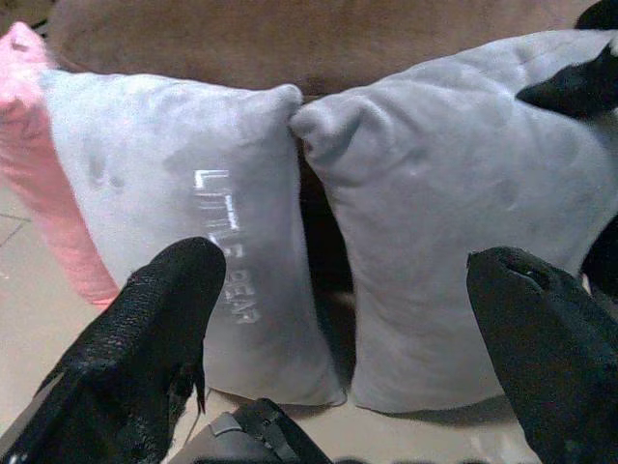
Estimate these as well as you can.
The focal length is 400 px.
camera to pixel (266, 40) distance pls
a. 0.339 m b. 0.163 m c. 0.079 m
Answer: a
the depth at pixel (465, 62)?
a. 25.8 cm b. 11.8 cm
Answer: a
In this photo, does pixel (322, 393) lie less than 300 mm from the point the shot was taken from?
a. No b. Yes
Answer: a
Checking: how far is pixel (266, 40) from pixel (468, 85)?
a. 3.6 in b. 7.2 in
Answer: b
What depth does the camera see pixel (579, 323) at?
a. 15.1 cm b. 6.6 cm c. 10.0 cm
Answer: b
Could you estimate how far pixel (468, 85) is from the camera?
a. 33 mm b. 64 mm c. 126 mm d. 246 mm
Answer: d
